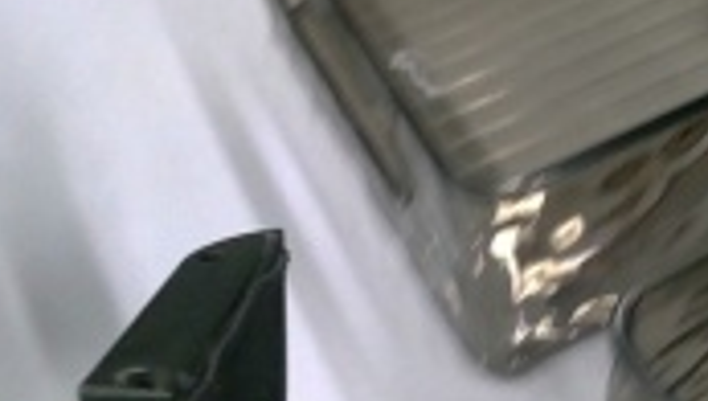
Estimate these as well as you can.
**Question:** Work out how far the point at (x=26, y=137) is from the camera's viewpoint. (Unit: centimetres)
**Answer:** 28.7 cm or so.

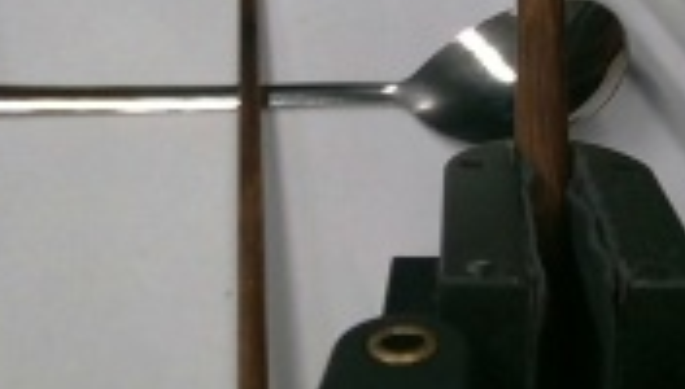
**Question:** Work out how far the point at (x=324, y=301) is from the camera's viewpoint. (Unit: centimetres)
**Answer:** 17.6 cm or so.

